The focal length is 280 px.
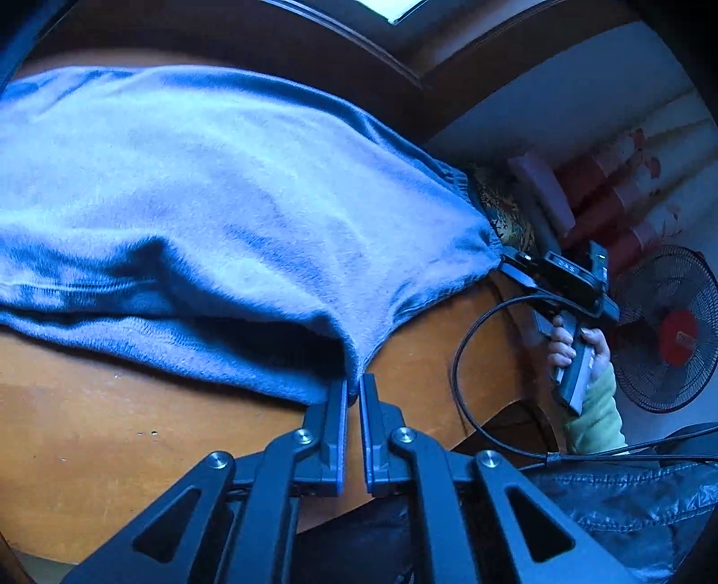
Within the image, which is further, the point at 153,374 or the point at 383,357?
the point at 383,357

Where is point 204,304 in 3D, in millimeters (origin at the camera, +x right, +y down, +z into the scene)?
(-61, 0, 100)

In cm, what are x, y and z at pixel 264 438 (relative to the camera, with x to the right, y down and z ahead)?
(-4.2, 6.1, 11.2)

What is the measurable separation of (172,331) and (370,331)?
10.2 centimetres

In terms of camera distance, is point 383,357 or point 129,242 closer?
point 129,242

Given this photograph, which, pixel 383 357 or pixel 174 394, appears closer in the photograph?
pixel 174 394

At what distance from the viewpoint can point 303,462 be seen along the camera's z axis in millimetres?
71

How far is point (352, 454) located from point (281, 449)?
0.079 m

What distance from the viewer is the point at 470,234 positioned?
270mm

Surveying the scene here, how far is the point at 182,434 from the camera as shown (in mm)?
89

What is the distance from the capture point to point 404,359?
188 mm

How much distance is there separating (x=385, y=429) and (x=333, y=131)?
8.94 inches

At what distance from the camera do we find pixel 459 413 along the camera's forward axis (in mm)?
207

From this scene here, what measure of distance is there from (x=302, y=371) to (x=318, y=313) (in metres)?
0.033

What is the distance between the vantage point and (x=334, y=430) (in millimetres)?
85

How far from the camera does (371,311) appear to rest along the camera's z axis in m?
0.158

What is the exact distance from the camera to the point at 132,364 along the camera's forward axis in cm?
8.7
